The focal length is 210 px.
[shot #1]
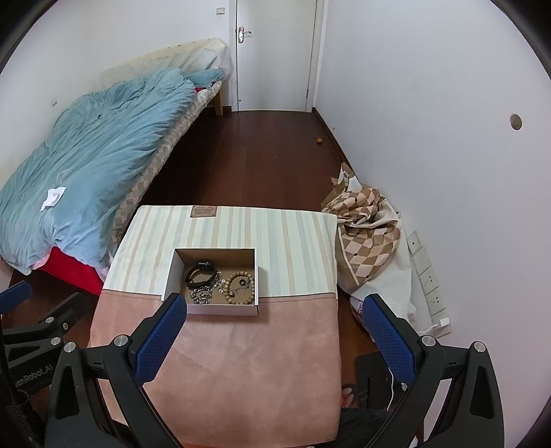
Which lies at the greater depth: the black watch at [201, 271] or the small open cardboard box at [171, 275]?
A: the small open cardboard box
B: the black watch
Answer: B
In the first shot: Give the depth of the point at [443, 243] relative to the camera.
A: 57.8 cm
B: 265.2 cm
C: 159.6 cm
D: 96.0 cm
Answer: A
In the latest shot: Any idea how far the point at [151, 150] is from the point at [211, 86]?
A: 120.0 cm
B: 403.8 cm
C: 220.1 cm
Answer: A
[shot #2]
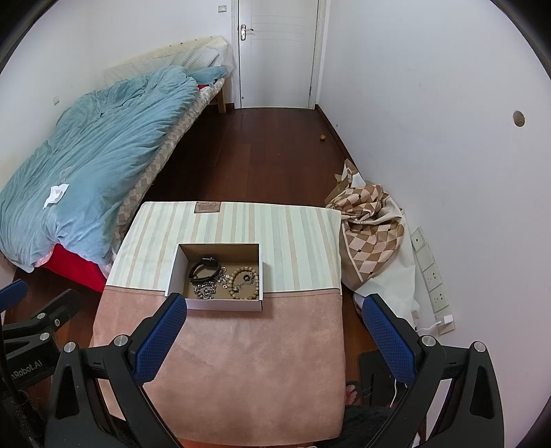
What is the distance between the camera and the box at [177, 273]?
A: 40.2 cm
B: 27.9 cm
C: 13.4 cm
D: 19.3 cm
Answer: A
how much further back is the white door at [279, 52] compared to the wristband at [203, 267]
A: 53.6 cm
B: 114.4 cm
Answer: B
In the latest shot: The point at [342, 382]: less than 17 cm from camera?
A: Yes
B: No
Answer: B
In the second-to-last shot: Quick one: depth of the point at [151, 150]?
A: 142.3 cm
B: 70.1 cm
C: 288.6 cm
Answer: B
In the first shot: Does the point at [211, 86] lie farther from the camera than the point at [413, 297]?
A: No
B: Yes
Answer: B
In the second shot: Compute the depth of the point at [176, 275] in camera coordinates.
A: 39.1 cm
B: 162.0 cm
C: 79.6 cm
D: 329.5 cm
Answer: A
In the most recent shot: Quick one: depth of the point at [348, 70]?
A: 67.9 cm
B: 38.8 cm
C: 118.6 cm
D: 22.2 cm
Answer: C
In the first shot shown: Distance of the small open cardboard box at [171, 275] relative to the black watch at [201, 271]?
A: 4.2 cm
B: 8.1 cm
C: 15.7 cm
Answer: B
